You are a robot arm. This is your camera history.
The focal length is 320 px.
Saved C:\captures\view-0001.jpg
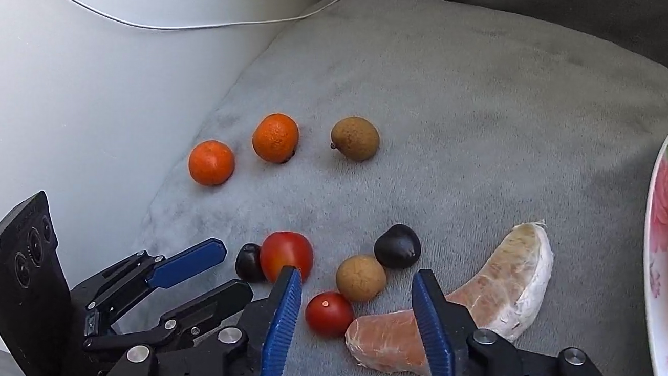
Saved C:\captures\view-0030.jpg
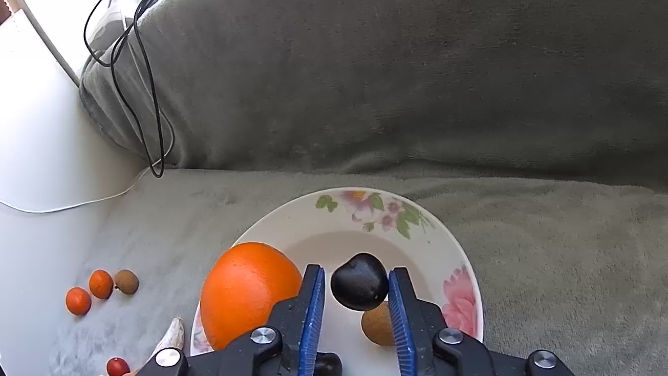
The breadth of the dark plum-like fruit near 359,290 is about 2.2 cm.
